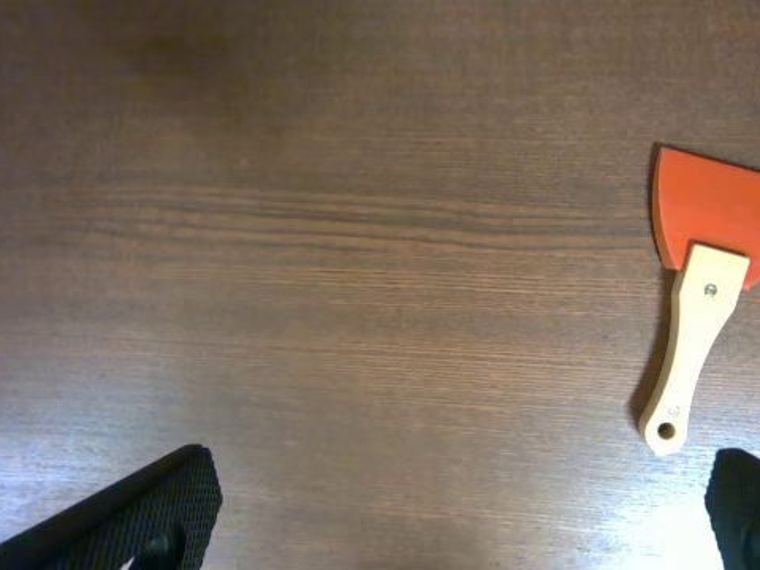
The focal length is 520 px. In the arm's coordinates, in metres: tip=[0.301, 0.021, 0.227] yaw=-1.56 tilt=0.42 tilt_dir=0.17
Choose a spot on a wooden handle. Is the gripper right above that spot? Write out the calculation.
Wooden handle: pixel (710, 282)
Spot straight below the gripper: (484, 333)
Gap right in the picture ≈ 0.134 m
Gap up in the picture ≈ 0.034 m
Picture right, in the arm's axes = (cos(yaw), sin(yaw)) = (cos(-1.56), sin(-1.56)) = (0.011, -1.000)
Picture up, in the arm's axes = (-sin(yaw), cos(yaw)) = (1.000, 0.011)
Move = gap right × picture right + gap up × picture up = 0.134 × (0.011, -1.000) + 0.034 × (1.000, 0.011) = (0.035, -0.134) m
Goal = tip + move = (0.301, 0.021) + (0.035, -0.134) = (0.336, -0.113) m
Length of the move = √(0.035² + (-0.134)²) = 0.138 m
Lined up (within 0.02 m)? 0.138 ≥ 0.02, so no
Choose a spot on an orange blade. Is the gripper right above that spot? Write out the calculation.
Orange blade: pixel (732, 208)
Spot straight below the gripper: (484, 333)
Gap right in the picture ≈ 0.149 m
Gap up in the picture ≈ 0.078 m
Picture right, in the arm's axes = (cos(yaw), sin(yaw)) = (cos(-1.56), sin(-1.56)) = (0.011, -1.000)
Picture up, in the arm's axes = (-sin(yaw), cos(yaw)) = (1.000, 0.011)
Move = gap right × picture right + gap up × picture up = 0.149 × (0.011, -1.000) + 0.078 × (1.000, 0.011) = (0.080, -0.148) m
Goal = tip + move = (0.301, 0.021) + (0.080, -0.148) = (0.381, -0.127) m
Length of the move = √(0.080² + (-0.148)²) = 0.168 m
Lined up (within 0.02 m)? 0.168 ≥ 0.02, so no
